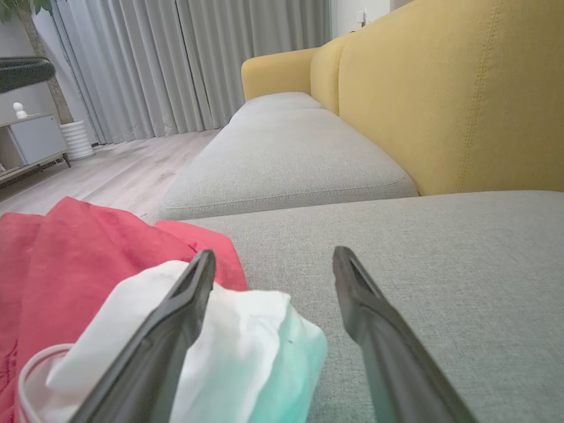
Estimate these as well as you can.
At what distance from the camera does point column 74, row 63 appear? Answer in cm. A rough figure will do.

329 centimetres

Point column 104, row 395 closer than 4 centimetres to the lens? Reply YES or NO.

NO

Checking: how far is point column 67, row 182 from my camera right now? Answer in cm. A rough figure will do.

223 centimetres

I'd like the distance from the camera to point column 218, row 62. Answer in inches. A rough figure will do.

132 inches

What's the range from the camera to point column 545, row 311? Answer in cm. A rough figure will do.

20 centimetres

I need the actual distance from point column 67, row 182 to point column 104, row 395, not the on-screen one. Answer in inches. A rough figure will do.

108 inches

